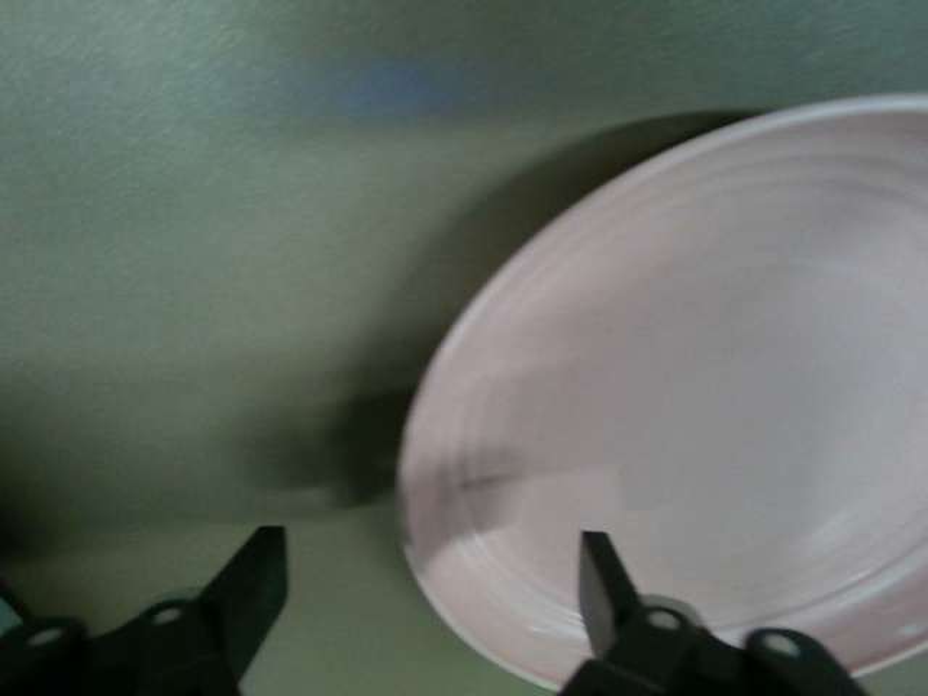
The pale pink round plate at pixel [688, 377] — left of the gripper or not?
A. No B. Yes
A
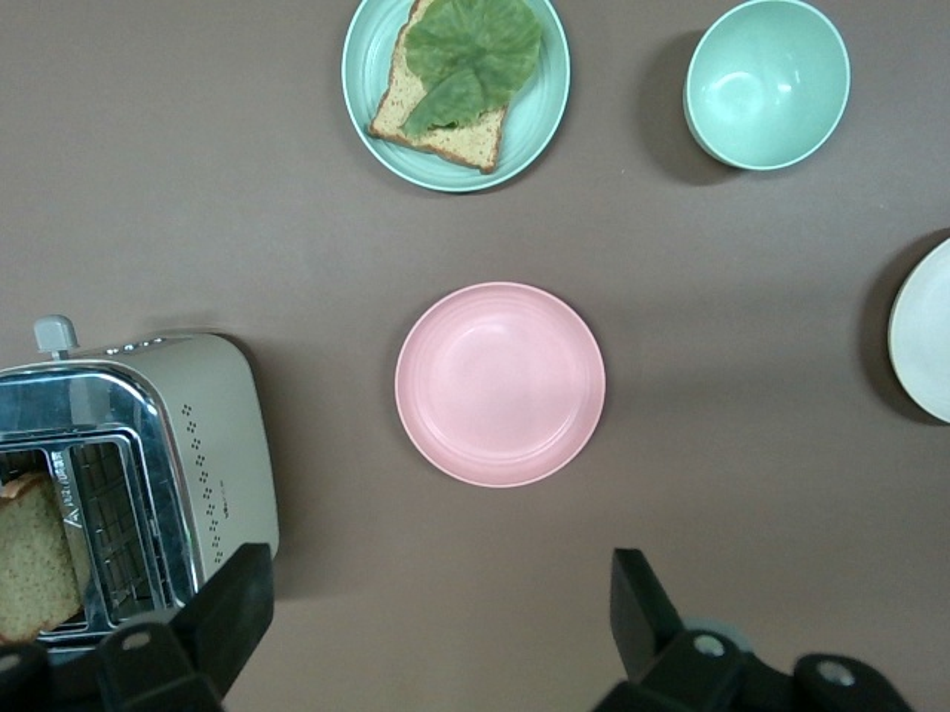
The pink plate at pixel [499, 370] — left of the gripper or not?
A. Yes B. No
B
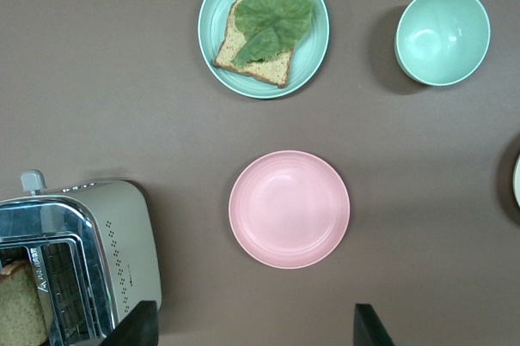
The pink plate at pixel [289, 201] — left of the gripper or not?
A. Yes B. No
B
